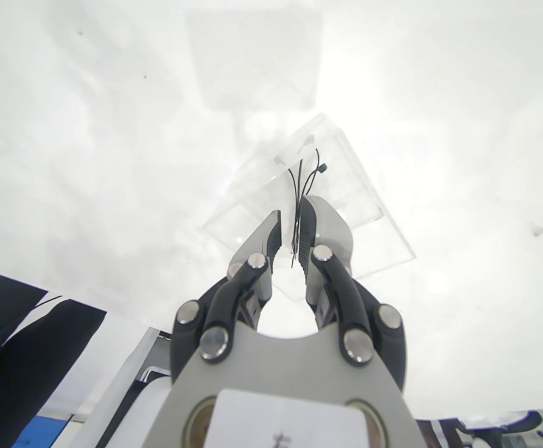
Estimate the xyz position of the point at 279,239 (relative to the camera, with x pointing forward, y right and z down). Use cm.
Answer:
(10.8, -0.5, 1.7)

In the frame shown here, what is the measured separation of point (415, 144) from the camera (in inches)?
4.61

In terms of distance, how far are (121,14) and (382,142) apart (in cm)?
15.4

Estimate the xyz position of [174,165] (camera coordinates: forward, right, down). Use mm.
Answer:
(136, -81, -32)

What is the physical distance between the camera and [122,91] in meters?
0.11

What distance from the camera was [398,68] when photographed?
9.8 cm

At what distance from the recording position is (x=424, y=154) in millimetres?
120

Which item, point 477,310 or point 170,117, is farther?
point 477,310

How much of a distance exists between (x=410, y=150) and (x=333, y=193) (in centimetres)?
5.5

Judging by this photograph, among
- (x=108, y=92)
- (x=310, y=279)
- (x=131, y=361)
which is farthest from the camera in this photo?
(x=131, y=361)

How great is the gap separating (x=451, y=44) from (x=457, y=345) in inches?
13.15

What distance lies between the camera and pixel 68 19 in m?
0.10

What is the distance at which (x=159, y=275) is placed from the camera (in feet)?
0.69

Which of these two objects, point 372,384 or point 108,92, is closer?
point 372,384

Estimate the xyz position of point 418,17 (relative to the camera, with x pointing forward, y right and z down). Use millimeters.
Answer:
(87, 60, -89)

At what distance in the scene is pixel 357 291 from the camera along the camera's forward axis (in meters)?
0.07

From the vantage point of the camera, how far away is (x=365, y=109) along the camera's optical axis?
0.357ft

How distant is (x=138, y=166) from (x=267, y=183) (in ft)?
0.31

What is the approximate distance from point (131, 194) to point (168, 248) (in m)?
0.06

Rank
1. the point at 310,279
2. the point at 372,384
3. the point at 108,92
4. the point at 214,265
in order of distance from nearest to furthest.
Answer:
1. the point at 372,384
2. the point at 310,279
3. the point at 108,92
4. the point at 214,265

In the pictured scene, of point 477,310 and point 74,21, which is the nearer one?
point 74,21

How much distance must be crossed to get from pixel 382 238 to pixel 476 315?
165 millimetres

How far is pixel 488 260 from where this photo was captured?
164mm
